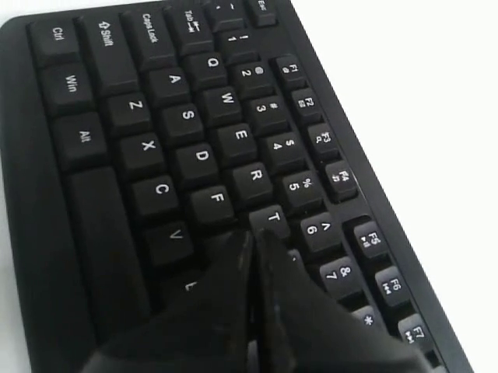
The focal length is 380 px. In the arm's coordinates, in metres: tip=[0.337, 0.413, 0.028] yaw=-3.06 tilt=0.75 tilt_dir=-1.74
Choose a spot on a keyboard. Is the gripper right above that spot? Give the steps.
Keyboard: pixel (166, 126)
Spot straight below the gripper: (238, 283)
Error right in the image ≈ -0.030 m
Error up in the image ≈ 0.061 m
Image right, in the arm's axes = (cos(yaw), sin(yaw)) = (cos(-3.06), sin(-3.06)) = (-0.997, -0.082)
Image up, in the arm's axes = (-sin(yaw), cos(yaw)) = (0.082, -0.997)
Move = error right * image right + error up * image up = -0.030 * (-0.997, -0.082) + 0.061 * (0.082, -0.997) = (0.035, -0.058) m
Goal = tip + move = (0.337, 0.413) + (0.035, -0.058) = (0.372, 0.355) m
Distance to move = sqrt(0.035^2 + (-0.058)^2) = 0.068 m
Lined up (within 0.02 m)? 0.068 >= 0.02, so no
